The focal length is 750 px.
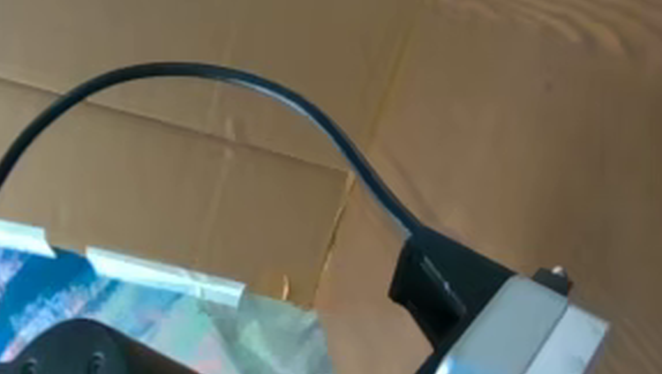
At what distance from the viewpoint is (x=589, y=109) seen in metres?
0.524

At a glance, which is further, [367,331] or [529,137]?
[367,331]

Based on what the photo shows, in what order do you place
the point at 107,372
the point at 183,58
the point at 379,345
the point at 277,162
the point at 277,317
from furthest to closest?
the point at 277,317, the point at 277,162, the point at 183,58, the point at 379,345, the point at 107,372

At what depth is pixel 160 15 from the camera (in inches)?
37.62

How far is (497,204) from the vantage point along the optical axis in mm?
620

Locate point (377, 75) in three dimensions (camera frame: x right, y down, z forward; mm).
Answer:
(59, -149, 1019)

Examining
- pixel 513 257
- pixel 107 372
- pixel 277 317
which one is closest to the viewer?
pixel 107 372

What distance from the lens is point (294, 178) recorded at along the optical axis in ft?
3.496

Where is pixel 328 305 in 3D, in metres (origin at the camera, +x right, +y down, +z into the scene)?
(-0.005, 0.164, 1.035)

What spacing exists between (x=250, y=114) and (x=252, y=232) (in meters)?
0.175

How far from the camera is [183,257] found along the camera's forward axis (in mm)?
1083

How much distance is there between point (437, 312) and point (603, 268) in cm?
29.6

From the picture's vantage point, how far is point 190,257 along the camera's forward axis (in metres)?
1.085

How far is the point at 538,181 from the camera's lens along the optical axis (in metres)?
0.564

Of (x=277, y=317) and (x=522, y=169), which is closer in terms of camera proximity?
(x=522, y=169)

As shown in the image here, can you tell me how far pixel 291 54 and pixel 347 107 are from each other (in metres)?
0.105

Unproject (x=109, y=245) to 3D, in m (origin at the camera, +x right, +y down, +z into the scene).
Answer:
(-0.322, 0.085, 1.060)

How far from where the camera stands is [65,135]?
992 millimetres

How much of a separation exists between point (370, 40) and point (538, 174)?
0.485 m

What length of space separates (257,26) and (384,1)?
0.550ft

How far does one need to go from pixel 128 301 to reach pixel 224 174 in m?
0.249

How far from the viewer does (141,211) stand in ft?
3.437
